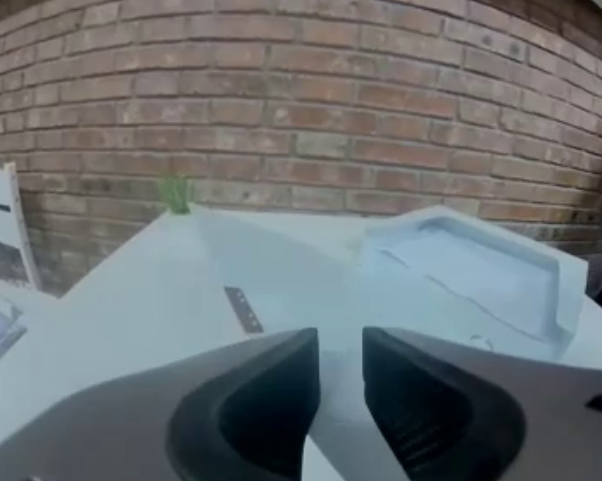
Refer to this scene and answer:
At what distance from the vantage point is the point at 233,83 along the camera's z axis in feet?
1.56

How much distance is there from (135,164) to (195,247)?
0.997 feet

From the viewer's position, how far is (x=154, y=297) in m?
0.33

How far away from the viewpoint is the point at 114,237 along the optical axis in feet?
2.15

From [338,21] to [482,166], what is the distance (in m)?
0.47

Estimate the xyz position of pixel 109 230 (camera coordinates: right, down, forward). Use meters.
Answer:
(-0.522, -0.014, 0.646)

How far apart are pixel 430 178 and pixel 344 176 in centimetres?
20.8

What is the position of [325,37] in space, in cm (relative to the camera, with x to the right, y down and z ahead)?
(3.7, -40.5, 42.5)

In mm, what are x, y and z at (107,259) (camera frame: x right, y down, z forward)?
(-314, 38, 387)

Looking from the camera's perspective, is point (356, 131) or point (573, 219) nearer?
point (356, 131)

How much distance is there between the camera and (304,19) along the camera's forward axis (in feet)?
1.35

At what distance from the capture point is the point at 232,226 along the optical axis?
53.0 centimetres

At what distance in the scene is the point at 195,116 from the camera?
510 millimetres

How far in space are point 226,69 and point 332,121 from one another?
0.808ft

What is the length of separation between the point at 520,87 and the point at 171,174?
34.15 inches

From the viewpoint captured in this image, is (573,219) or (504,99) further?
(573,219)

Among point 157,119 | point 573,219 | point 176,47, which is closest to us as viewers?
point 176,47

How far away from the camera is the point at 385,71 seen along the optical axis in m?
0.45

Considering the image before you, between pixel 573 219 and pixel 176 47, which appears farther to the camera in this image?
pixel 573 219

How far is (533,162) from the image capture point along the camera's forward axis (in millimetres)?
507

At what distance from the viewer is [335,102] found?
484mm

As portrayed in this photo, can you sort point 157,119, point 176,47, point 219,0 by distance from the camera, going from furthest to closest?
1. point 157,119
2. point 176,47
3. point 219,0

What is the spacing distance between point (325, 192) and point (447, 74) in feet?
1.26
